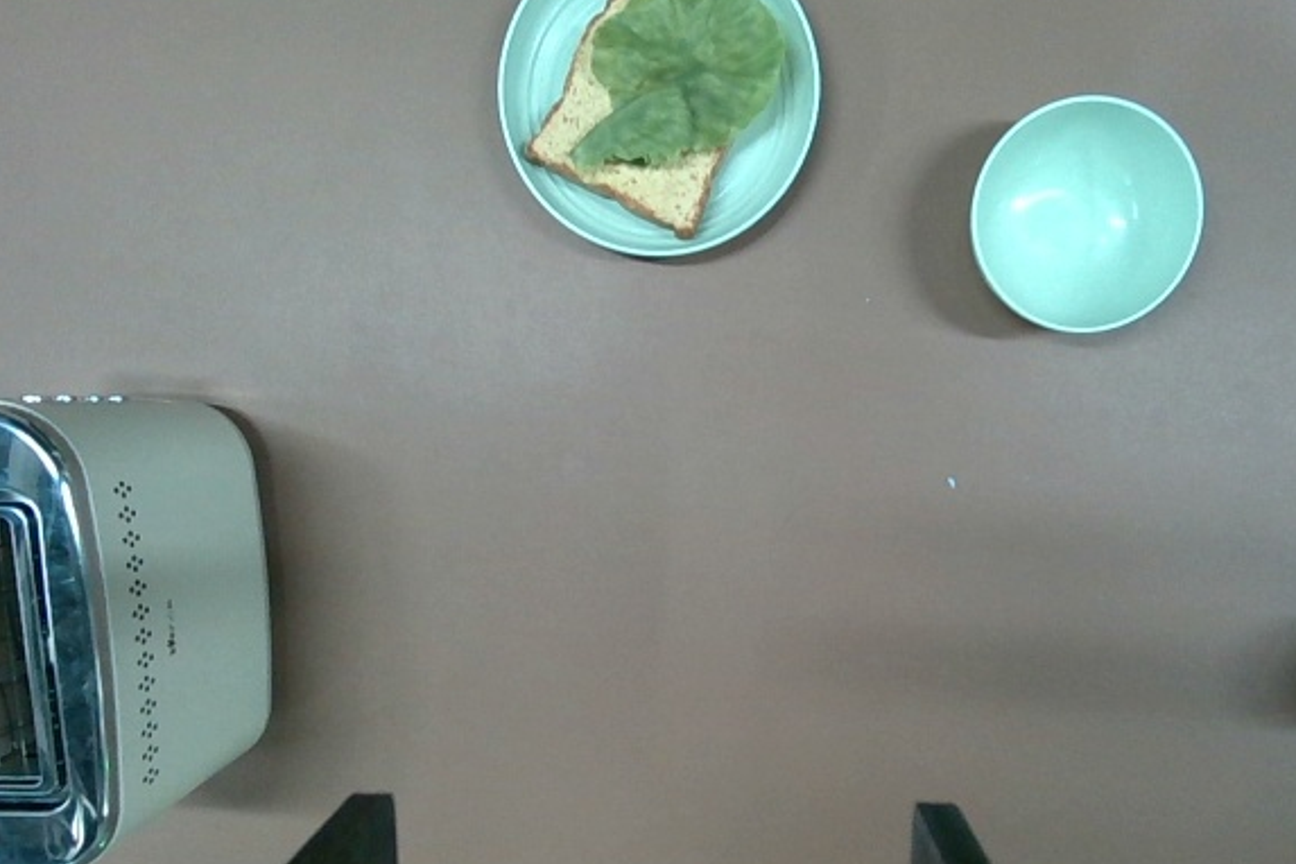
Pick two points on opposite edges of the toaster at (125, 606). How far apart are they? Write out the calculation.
Real size ≈ 24.6 cm
Opposite edges: (125, 396), (125, 831)
Apparent size = 831 − 396 = 435 px
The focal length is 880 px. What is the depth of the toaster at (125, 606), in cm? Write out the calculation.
Distance = focal length × real size ÷ apparent size = 880 × 24.6 ÷ 435 = 49.8 cm
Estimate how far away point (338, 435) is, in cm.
59.3
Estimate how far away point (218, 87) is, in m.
0.56
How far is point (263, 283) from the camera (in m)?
0.58
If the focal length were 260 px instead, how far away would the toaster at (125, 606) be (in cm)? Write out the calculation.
Distance = focal length × real size ÷ apparent size = 260 × 24.6 ÷ 435 = 14.7 cm
